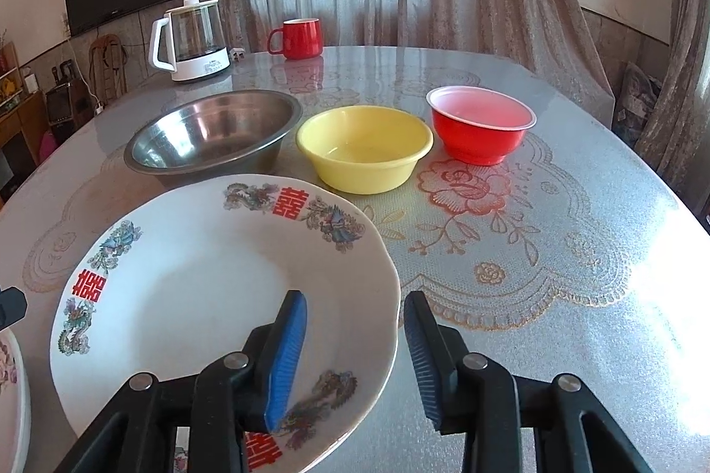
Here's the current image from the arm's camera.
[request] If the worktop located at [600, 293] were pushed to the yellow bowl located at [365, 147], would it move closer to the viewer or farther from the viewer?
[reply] farther
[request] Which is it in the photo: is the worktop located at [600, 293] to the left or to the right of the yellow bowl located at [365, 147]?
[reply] right
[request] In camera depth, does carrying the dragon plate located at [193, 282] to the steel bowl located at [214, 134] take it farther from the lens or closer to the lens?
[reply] farther
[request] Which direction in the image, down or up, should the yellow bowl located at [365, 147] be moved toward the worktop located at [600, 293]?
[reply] down
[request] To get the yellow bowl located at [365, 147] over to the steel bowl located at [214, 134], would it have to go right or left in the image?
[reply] left
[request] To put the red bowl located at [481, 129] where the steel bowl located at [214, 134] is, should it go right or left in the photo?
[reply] left
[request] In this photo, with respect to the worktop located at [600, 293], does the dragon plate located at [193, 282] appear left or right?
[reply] left
